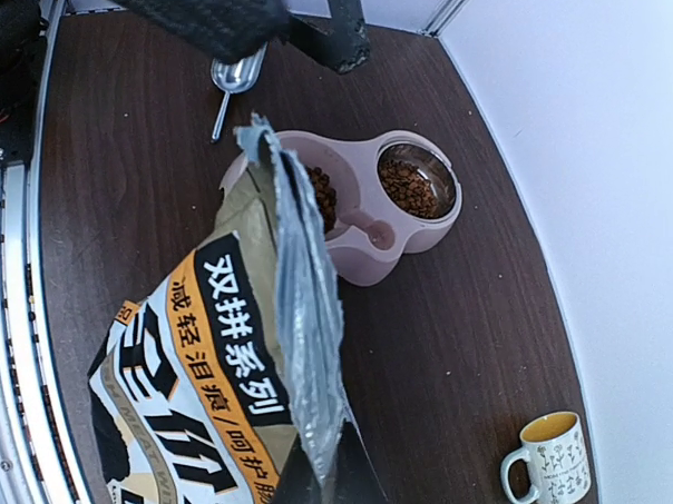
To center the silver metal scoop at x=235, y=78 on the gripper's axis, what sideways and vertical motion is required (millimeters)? Move the gripper 103 millimeters to the left and 90 millimeters up.
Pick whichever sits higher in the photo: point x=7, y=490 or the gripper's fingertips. The gripper's fingertips are higher in the photo.
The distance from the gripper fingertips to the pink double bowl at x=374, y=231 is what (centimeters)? The gap is 32.5 centimeters.
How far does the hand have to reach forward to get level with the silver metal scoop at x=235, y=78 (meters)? I'd say 0.384 meters.
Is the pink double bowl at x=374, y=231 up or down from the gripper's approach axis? In the tool frame, the vertical direction toward the pink double bowl at x=374, y=231 is down.
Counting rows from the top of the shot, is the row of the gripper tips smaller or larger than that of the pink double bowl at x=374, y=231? The row number is larger for the gripper tips.
